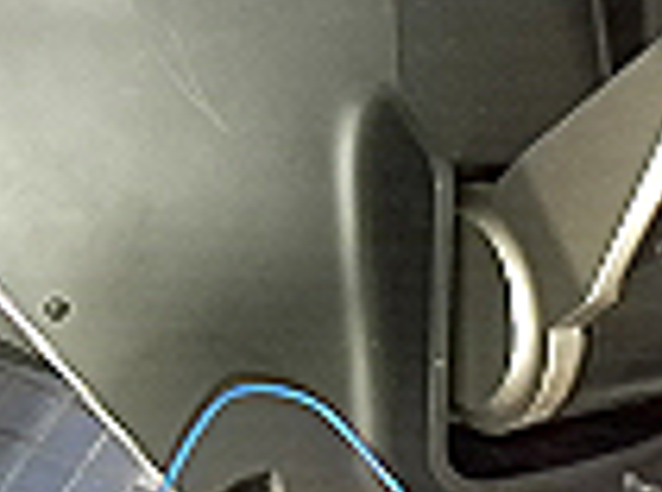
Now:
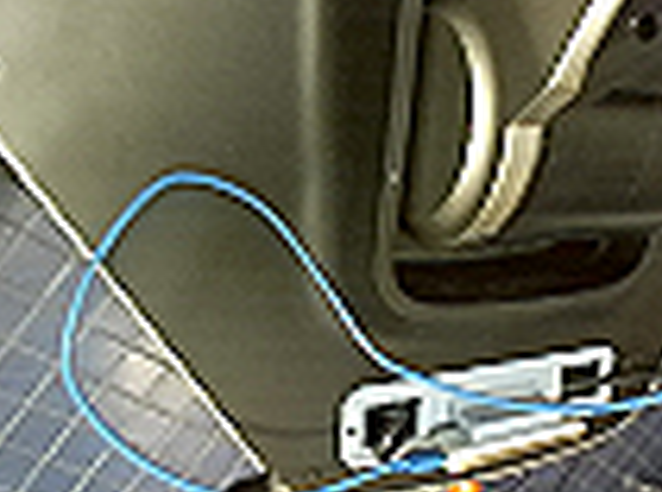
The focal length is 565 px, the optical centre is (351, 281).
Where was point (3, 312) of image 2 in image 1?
[46, 481]
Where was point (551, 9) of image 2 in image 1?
[581, 236]
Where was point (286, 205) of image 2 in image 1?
[337, 396]
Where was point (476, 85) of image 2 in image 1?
[513, 285]
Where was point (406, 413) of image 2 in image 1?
out of view
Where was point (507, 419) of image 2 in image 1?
out of view
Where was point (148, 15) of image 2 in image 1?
[203, 243]
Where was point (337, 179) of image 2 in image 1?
[383, 367]
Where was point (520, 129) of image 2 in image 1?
[563, 330]
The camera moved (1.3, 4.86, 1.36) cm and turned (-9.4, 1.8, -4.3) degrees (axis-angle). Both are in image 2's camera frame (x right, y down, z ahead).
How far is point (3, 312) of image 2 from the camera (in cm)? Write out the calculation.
Same point in image 1: (46, 481)
Lens distortion: small
Corrected for the turn = (46, 481) rotated by (9.4, -1.8, 4.3) degrees = (25, 361)
Shift in y = 361 - 312 = 49 px
Pixels from centre = 361 - 281 = 80 px
Depth = (focal length * move down - pixels from centre * move ahead) / shift = (565 * 4.86 - 80 * 1.36) / 49 = (2745.9 - 108.8) / 49 = 2637.1 / 49 = 53.8 cm
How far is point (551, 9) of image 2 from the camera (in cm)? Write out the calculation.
Same point in image 1: (581, 236)
Lens distortion: small
Corrected for the turn = (581, 236) rotated by (9.4, -1.8, 4.3) degrees = (572, 159)
Shift in y = 159 - 9 = 150 px
Pixels from centre = 159 - 281 = -122 px
Depth = (focal length * move down - pixels from centre * move ahead) / shift = (565 * 4.86 - (-122) * 1.36) / 150 = (2745.9 - (-165.92)) / 150 = 2911.82 / 150 = 19.4 cm
